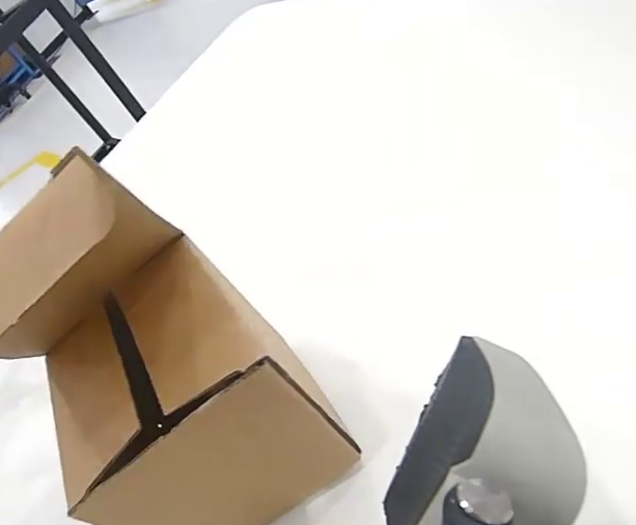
Operator: Which has the larger distance to the camera, point (22, 137) or point (289, 237)? Answer in a sentence.
Robot: Comparing point (289, 237) and point (22, 137), the more distant object is point (22, 137).
Operator: whats closer to the camera point (619, 335) or point (410, 38)
Answer in a sentence.
Robot: Point (619, 335) and point (410, 38) differ in depth, and the closer of them is point (619, 335).
Operator: Please report how much more distance separates the camera from point (551, 127) than from point (412, 365). Report lengths in cm. Answer in a sentence.
Robot: The range offset of point (551, 127) beyond point (412, 365) is 5.8 cm.
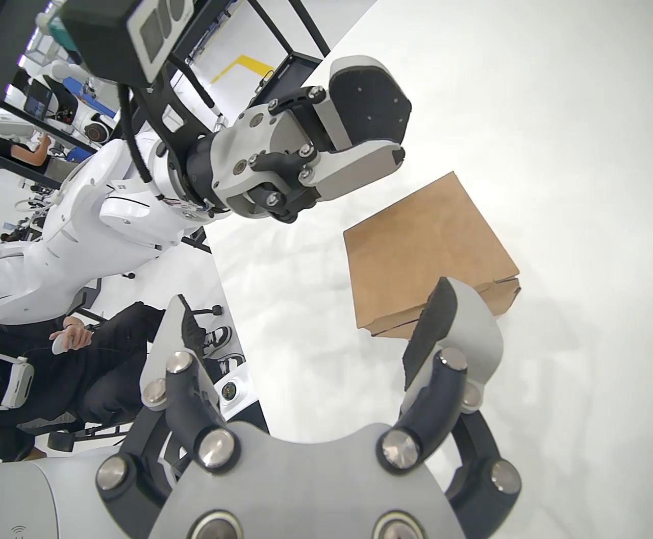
Operator: Which has the larger distance to the camera, point (246, 208) or point (70, 47)? Answer in a sentence.
Robot: Comparing point (70, 47) and point (246, 208), the more distant object is point (246, 208).
Operator: whats closer to the camera point (433, 81) or point (341, 157)
Answer in a sentence.
Robot: Point (433, 81) and point (341, 157) differ in depth, and the closer of them is point (341, 157).
Operator: Please report how much more distance separates the camera from point (454, 64) than from point (180, 115). Report lengths in cm. Answer in a sentence.
Robot: The range offset of point (454, 64) beyond point (180, 115) is 9.4 cm.
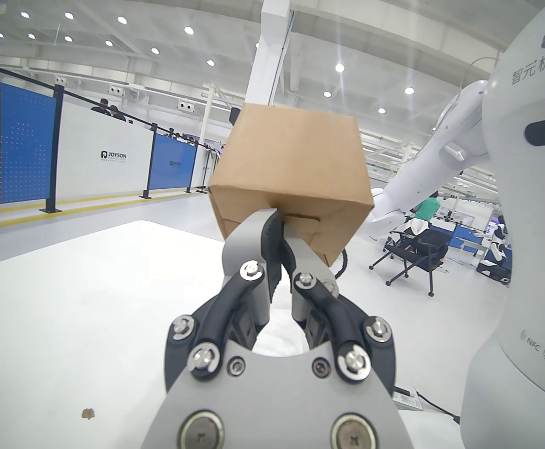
Operator: Which has the larger distance to the camera, point (146, 72) or point (248, 31)? Answer in a sentence.
Robot: Comparing point (248, 31) and point (146, 72), the more distant object is point (146, 72).
Operator: whats closer to the camera point (464, 323) or point (175, 157)
Answer in a sentence.
Robot: Point (464, 323) and point (175, 157) differ in depth, and the closer of them is point (464, 323).
Operator: Please report how much more distance separates the camera from point (206, 28) than from point (437, 243). Report lengths in cm. Answer in a sentence.
Robot: The range offset of point (206, 28) beyond point (437, 243) is 151.0 cm.
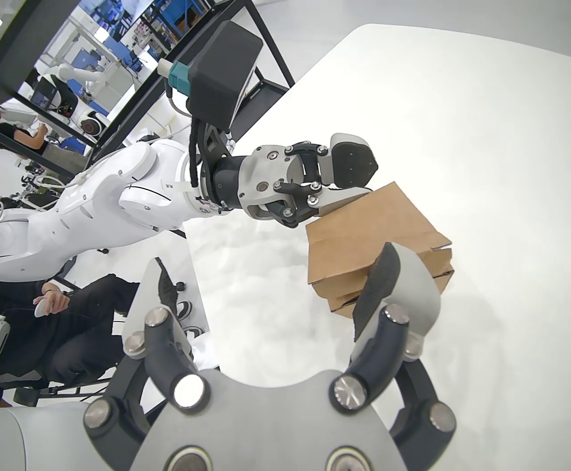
Operator: Which has the larger distance to the camera, point (491, 132) or point (478, 420)? Answer in a sentence.
Robot: Comparing point (478, 420) and point (491, 132), the more distant object is point (491, 132).
Operator: whats closer to the camera point (471, 122) or point (117, 55)
Answer in a sentence.
Robot: Point (471, 122) and point (117, 55) differ in depth, and the closer of them is point (471, 122).
Operator: Please report how much more distance separates the camera from point (163, 88) than from point (432, 67). Report lengths in cm. Answer in a sentence.
Robot: The range offset of point (163, 88) beyond point (432, 67) is 32.7 cm.
